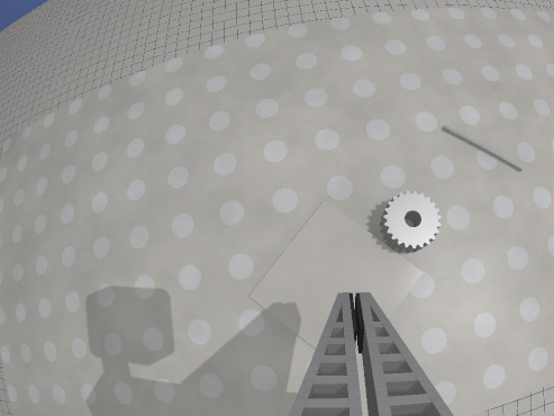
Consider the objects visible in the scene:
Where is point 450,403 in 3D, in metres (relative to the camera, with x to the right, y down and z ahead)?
(0.105, 0.121, 0.169)

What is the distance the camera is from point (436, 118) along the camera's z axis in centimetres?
22.1

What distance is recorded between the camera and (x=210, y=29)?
0.279 metres

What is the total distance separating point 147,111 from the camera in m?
0.263

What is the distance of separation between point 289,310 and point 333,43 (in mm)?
204

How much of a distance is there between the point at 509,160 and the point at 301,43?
7.17 inches

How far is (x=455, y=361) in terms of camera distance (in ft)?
0.577

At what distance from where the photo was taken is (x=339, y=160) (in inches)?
8.80

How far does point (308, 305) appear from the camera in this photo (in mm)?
199

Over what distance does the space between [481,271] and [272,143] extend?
6.44 inches

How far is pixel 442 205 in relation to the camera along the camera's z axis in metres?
0.204

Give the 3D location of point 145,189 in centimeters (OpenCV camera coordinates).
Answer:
(-9.8, -1.5, 24.3)

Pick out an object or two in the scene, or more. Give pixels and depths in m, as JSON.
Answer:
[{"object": "gear", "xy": [417, 215], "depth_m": 0.189}, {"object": "tile", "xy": [330, 270], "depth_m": 0.202}]

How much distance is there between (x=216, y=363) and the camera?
0.660 feet
